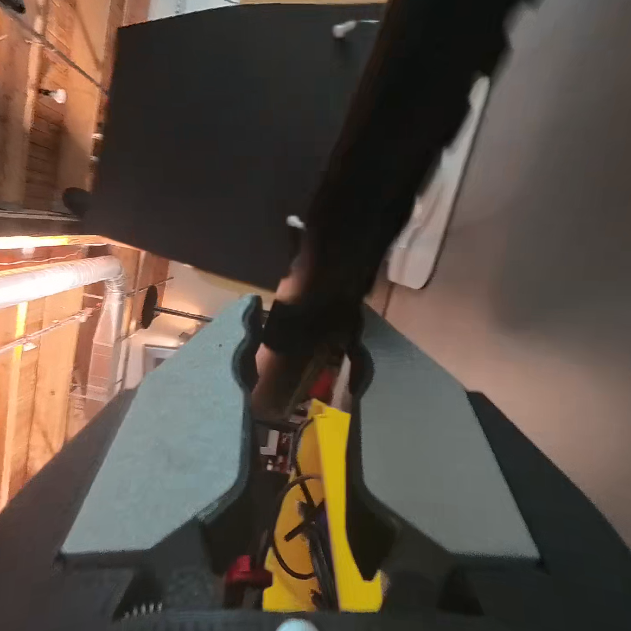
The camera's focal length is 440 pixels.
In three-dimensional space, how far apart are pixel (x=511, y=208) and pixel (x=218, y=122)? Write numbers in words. three hundred thirty-nine millimetres
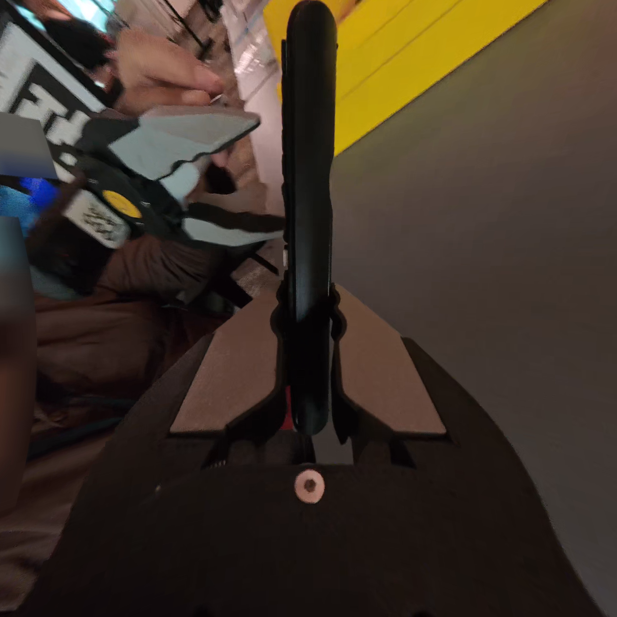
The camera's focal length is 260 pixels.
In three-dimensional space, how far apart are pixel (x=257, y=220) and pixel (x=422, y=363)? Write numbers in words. one hundred forty-one millimetres
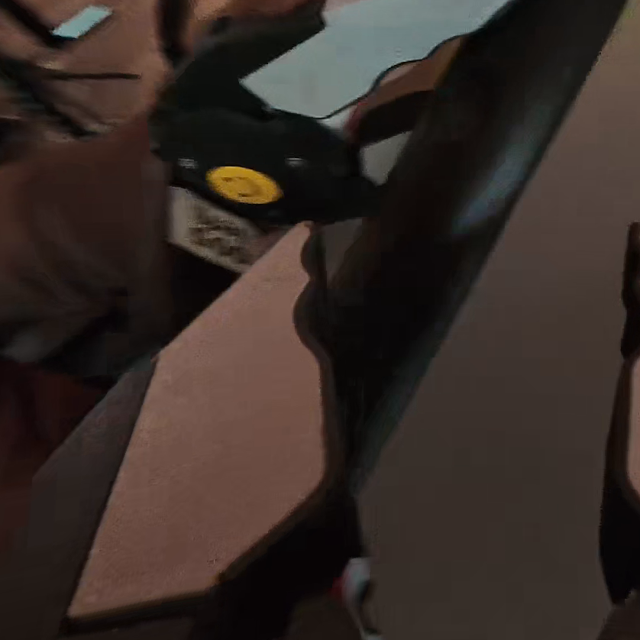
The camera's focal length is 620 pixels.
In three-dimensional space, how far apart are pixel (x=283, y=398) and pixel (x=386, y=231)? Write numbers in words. eighty-seven millimetres
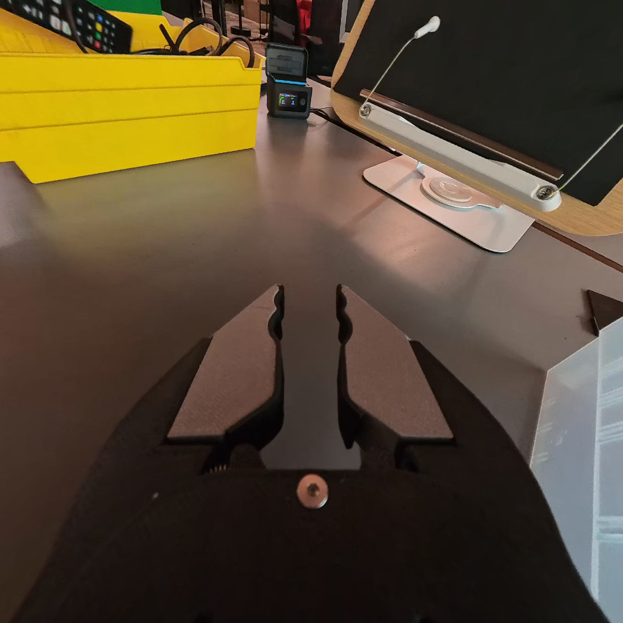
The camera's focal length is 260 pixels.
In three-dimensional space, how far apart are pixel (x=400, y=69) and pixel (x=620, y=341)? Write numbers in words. three hundred six millimetres
